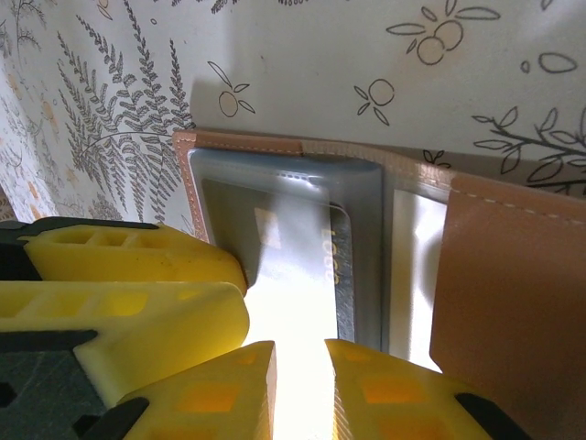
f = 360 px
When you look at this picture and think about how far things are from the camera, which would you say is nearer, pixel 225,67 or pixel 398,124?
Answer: Pixel 398,124
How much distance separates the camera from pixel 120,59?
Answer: Approx. 14.1 centimeters
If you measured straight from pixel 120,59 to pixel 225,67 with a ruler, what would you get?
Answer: Approx. 6.5 centimeters
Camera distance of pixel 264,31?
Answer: Approx. 9.0 centimeters
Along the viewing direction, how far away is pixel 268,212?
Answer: Approx. 9.6 centimeters
